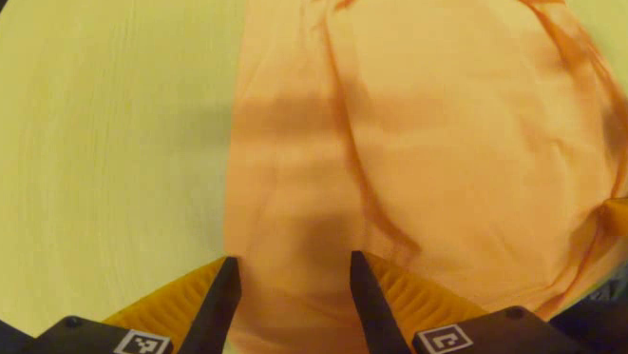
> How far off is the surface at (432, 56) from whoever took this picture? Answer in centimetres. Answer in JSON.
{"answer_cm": 17.0}
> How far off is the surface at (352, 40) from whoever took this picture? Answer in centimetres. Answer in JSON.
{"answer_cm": 17.2}
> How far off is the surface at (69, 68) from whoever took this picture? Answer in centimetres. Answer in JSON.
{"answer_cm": 18.1}
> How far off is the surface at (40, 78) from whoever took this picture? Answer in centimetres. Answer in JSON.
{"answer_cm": 18.0}
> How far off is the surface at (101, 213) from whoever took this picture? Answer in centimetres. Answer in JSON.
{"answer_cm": 16.4}
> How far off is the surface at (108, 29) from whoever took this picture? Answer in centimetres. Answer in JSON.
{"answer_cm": 18.7}
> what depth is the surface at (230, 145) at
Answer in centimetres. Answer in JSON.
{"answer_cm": 17.1}
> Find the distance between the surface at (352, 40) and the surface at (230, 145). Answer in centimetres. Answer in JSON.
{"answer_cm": 10.6}
